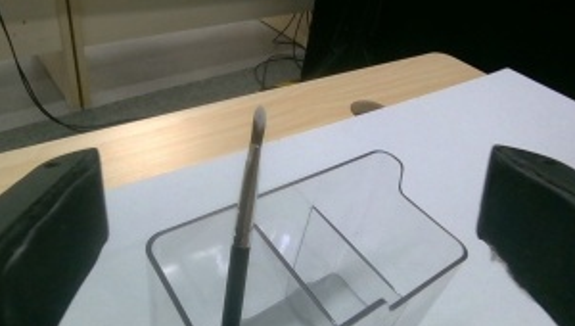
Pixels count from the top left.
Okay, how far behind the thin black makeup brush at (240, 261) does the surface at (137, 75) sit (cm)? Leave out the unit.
145.6

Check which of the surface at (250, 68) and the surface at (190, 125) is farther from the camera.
surface at (250, 68)

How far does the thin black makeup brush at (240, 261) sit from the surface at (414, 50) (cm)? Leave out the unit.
137.0

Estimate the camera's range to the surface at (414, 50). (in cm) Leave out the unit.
139.3

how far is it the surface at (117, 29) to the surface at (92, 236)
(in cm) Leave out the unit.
143.8

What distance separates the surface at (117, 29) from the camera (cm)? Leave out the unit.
133.5

